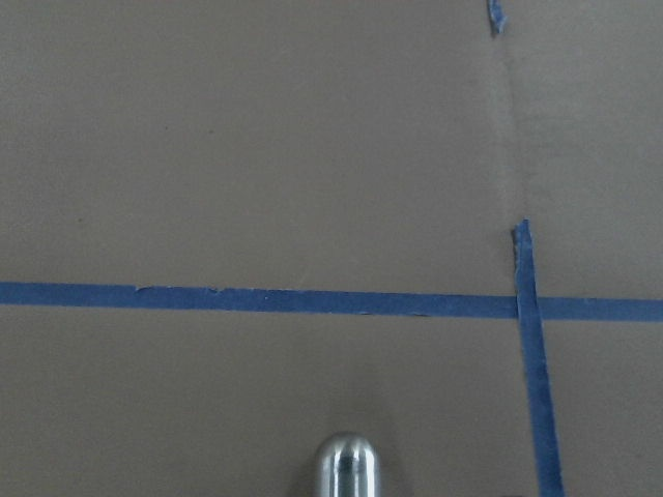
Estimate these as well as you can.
I want to know how far point 214,22 is from the camera. Give it in millimeters.
233
In this picture, how far from the camera is point 577,470? Give it in millimeters.
174
i need the depth for point 210,270
Give it in millimeters.
195
How far does point 571,215 lie from the point of view of this shot? Give it in millimeters.
207
What's the distance between point 356,363 and point 571,215? Give it in millimeters.
112
